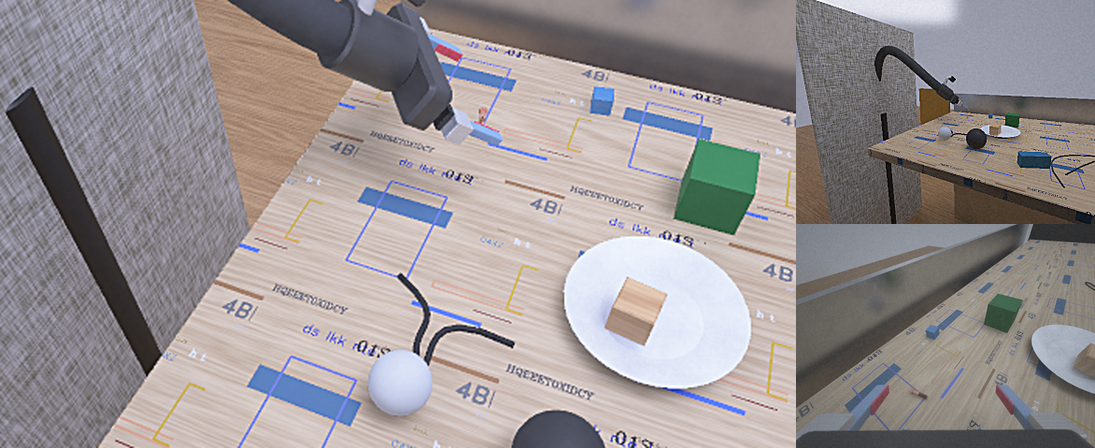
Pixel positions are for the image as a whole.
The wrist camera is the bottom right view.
**Question:** Judge whether the cube @ (x=932, y=332) lies more than 610 millimeters away from the camera.
(A) Yes (B) No
**Answer:** (B)

**Question:** Check whether the distance from the camera to the plate @ (x=1064, y=352) exceeds 600 millimeters.
(A) Yes (B) No
**Answer:** (B)

**Question:** Figure out whether the point at (x=878, y=313) or the point at (x=971, y=386) is nearer the camera.
(A) the point at (x=878, y=313) (B) the point at (x=971, y=386)
**Answer:** (B)

**Question:** how far away is the bolt @ (x=918, y=393) from the camera in this shot
(A) 199 millimeters (B) 127 millimeters
**Answer:** (A)

**Question:** Not the pixel distance, the real one: how far is the plate @ (x=1064, y=352) from the bolt @ (x=918, y=393)?
(A) 272 millimeters (B) 564 millimeters
**Answer:** (A)

